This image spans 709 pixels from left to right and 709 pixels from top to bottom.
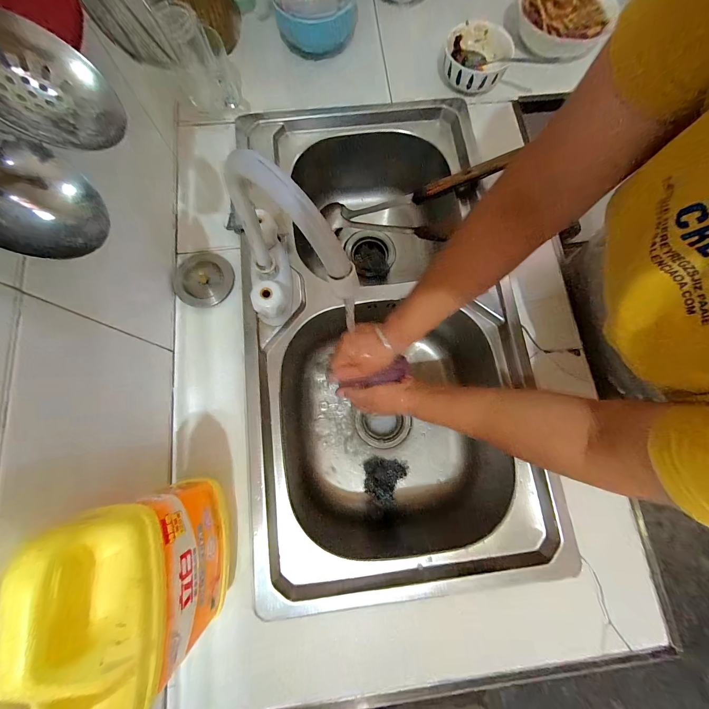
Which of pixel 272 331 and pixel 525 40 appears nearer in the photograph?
pixel 272 331

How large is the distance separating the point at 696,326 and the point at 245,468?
19.33 inches

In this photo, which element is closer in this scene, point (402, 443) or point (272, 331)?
point (272, 331)

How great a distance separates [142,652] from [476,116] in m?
0.809

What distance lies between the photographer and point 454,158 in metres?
0.584

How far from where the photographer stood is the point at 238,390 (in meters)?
0.446

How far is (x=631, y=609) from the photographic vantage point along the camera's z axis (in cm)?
39.7

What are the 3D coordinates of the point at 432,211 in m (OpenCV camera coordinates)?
(0.137, -0.251, 0.531)

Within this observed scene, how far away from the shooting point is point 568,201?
12.03 inches

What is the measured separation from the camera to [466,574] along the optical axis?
0.375m

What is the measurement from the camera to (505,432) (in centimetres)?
34.2

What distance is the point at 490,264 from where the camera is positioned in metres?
0.361

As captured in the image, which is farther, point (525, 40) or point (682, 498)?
point (525, 40)

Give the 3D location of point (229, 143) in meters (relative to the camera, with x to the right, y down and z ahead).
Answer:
(-0.225, -0.379, 0.542)

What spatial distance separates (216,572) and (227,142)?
0.655 m

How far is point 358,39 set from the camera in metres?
0.564

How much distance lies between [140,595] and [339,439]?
387 millimetres

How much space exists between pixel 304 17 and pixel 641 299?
2.051ft

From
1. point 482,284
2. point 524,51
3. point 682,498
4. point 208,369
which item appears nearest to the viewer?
point 682,498

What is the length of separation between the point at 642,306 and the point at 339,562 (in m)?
0.429

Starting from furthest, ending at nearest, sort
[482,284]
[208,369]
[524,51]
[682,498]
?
[524,51]
[208,369]
[482,284]
[682,498]

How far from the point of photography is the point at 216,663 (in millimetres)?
377

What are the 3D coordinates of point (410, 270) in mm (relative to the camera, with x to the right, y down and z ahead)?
(121, -183, 658)
